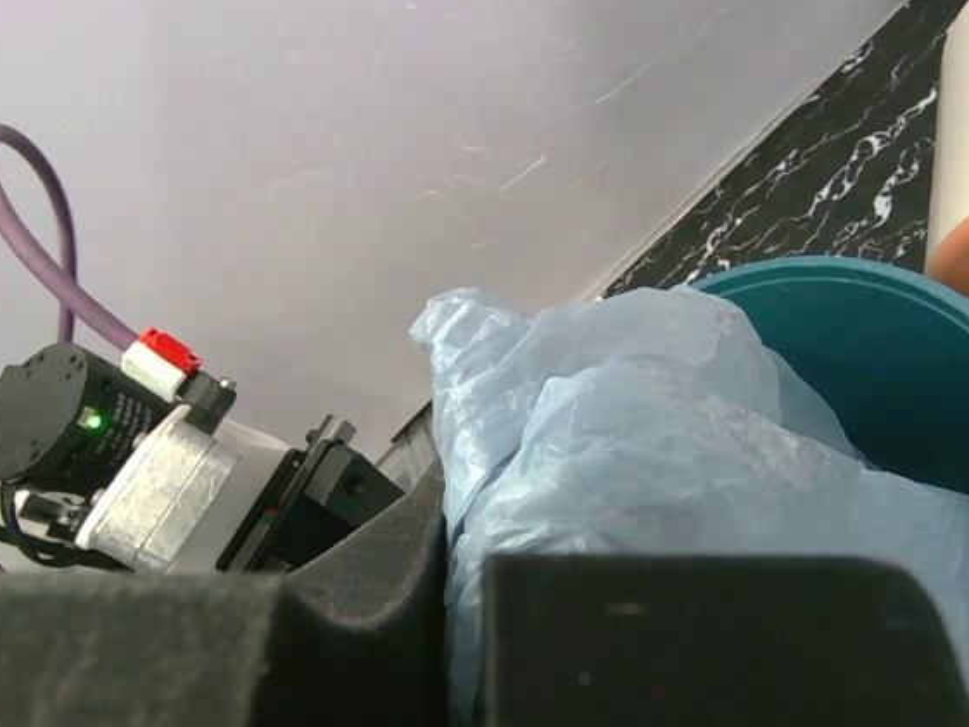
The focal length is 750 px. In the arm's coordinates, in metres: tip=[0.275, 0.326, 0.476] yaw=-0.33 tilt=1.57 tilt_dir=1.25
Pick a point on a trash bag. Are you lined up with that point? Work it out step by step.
Trash bag: at (638, 436)
Going straight down, the gripper lands: below the picture
Offset right in the picture ~ 0.047 m
Offset up in the picture ~ -0.027 m, ignoring height (the point only appears above the landing spot because of the viewpoint)
Picture right, in the arm's axes = (cos(yaw), sin(yaw)) = (cos(-0.33), sin(-0.33)) = (0.946, -0.324)
Picture up, in the arm's axes = (-sin(yaw), cos(yaw)) = (0.324, 0.946)
Move = offset right * picture right + offset up * picture up = 0.047 * (0.946, -0.324) + (-0.027) * (0.324, 0.946) = (0.036, -0.041) m
Goal = tip + move = (0.275, 0.326) + (0.036, -0.041) = (0.311, 0.285) m
Length of the move = sqrt(0.036**2 + (-0.041)**2) = 0.055 m
Lined up (within 0.02 m)? 0.055 >= 0.02, so no
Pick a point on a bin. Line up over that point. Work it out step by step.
Bin: at (931, 384)
Going straight down, the gripper lands: below the picture
Offset right in the picture ~ 0.062 m
Offset up in the picture ~ 0.132 m
Picture right, in the arm's axes = (cos(yaw), sin(yaw)) = (cos(-0.33), sin(-0.33)) = (0.946, -0.324)
Picture up, in the arm's axes = (-sin(yaw), cos(yaw)) = (0.324, 0.946)
Move = offset right * picture right + offset up * picture up = 0.062 * (0.946, -0.324) + 0.132 * (0.324, 0.946) = (0.101, 0.105) m
Goal = tip + move = (0.275, 0.326) + (0.101, 0.105) = (0.376, 0.431) m
Length of the move = sqrt(0.101**2 + 0.105**2) = 0.146 m
Lined up before the move (within 0.02 m)? 0.146 >= 0.02, so no
